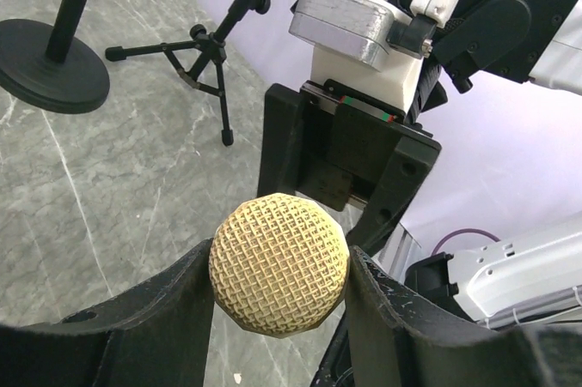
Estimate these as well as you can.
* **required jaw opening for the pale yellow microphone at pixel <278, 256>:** 40 millimeters.
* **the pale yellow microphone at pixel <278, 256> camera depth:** 104 millimeters.
